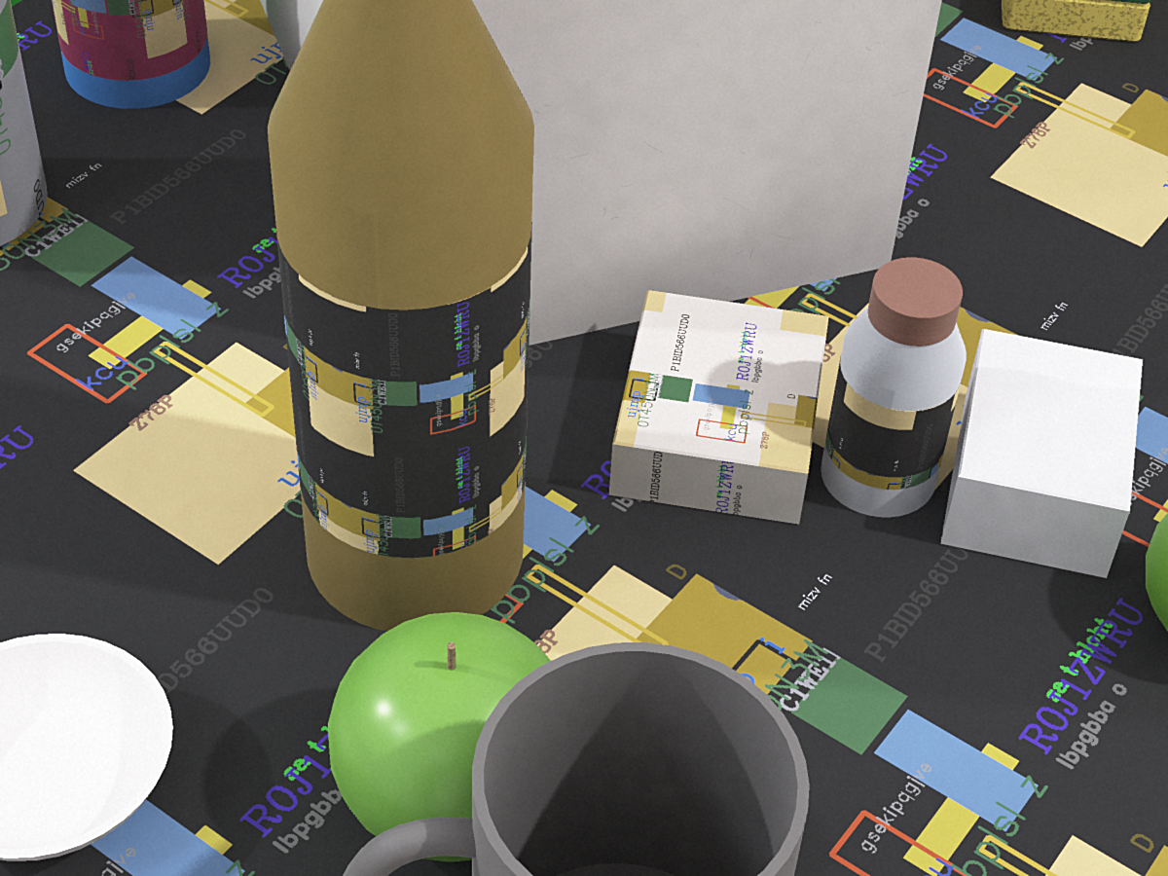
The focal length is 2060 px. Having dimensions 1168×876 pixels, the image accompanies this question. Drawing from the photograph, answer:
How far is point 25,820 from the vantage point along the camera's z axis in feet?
2.09

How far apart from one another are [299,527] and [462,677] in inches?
5.88

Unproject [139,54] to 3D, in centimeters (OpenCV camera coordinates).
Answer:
(-18.7, -16.2, 86.7)

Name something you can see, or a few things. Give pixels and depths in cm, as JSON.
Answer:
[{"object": "box", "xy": [1044, 454], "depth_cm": 71.4}]

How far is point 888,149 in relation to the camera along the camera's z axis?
78.7cm

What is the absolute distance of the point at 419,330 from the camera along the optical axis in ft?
1.95

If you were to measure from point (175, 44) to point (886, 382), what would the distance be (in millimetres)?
360

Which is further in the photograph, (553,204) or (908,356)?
(553,204)

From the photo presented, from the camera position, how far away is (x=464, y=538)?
26.31 inches

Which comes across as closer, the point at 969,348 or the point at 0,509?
the point at 0,509

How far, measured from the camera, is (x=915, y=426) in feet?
2.32

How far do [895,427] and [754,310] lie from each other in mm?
89

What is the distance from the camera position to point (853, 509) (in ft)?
2.44

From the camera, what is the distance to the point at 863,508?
2.427ft

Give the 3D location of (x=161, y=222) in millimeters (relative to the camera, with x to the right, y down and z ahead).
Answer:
(-172, -88, 836)

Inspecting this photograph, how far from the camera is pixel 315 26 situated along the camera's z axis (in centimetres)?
55.8

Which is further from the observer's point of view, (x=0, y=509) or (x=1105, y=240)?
(x=1105, y=240)

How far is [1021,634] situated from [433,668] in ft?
0.73
